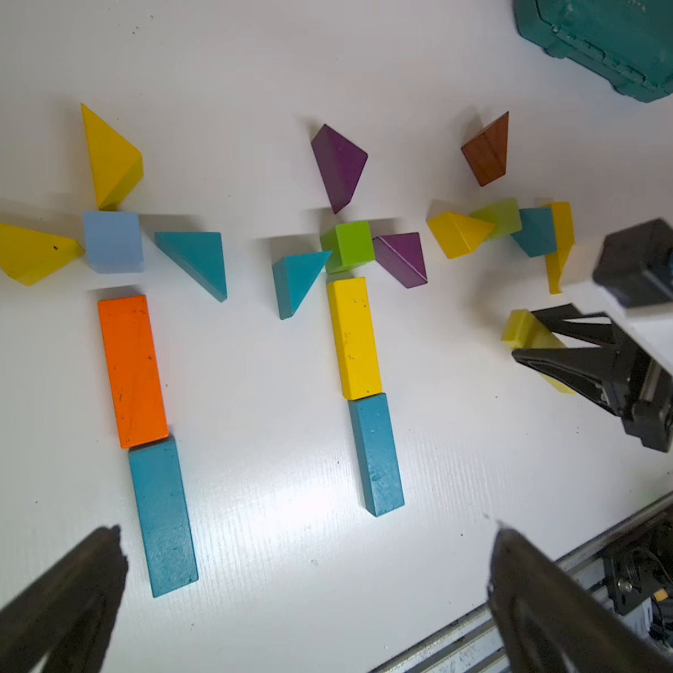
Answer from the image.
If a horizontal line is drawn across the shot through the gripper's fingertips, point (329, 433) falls above it.
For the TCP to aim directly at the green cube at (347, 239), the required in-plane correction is 31 millimeters right and 20 millimeters up.
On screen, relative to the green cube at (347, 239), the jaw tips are lower.
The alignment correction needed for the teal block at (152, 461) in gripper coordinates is 99 millimeters left and 90 millimeters down.
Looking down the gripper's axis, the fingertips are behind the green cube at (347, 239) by 222 millimeters.
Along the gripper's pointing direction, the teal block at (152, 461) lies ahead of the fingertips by 120 millimeters.
